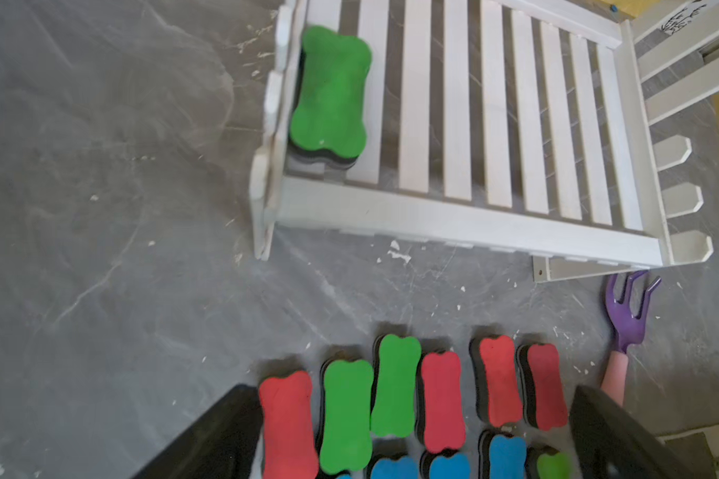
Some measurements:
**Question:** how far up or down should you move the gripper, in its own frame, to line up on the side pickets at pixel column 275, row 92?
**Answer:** Up: 0.061m.

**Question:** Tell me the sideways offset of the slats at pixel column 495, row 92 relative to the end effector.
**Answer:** Right: 0.063m.

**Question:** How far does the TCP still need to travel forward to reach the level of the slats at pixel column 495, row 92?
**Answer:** 0.204m.

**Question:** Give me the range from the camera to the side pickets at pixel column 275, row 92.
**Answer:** 0.154m.

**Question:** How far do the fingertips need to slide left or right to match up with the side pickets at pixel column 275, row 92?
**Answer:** Left: 0.059m.

